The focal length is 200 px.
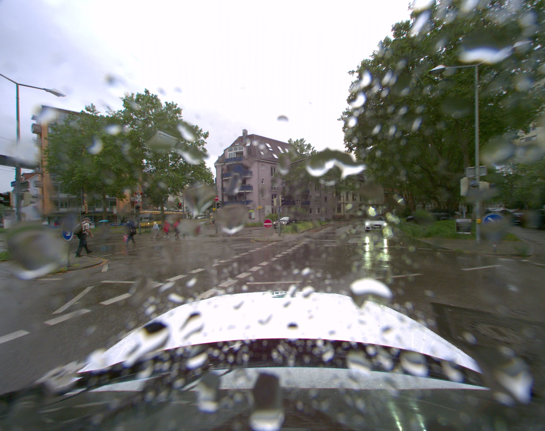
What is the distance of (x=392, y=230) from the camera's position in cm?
1810

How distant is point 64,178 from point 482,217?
156 feet

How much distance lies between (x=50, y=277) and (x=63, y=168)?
32.7m

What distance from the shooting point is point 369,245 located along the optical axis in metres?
10.1

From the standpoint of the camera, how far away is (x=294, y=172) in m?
38.0

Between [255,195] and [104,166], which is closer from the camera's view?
[104,166]

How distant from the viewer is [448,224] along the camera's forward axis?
15032 mm

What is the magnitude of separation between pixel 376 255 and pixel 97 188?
4124 centimetres

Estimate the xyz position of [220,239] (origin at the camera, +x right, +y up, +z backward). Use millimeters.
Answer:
(-5403, -2429, -19800)

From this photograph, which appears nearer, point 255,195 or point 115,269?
point 115,269

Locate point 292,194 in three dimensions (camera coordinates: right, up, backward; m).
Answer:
(3.48, 4.24, -44.58)

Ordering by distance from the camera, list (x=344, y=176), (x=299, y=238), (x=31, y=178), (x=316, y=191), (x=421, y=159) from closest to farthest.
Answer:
(x=299, y=238) → (x=421, y=159) → (x=344, y=176) → (x=316, y=191) → (x=31, y=178)

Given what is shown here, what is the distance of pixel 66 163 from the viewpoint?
94.2 ft

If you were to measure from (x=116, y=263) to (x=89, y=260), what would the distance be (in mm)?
1697

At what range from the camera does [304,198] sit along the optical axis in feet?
158

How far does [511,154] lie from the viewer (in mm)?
56934

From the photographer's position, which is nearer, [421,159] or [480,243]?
[480,243]

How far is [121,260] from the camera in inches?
306

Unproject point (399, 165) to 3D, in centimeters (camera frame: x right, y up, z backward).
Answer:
(1794, 706, -2966)

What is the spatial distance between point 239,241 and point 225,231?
7674 millimetres

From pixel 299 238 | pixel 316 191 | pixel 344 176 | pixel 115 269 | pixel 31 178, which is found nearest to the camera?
pixel 115 269

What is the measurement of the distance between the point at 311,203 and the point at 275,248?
36.4 meters

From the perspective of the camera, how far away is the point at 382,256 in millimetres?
7538
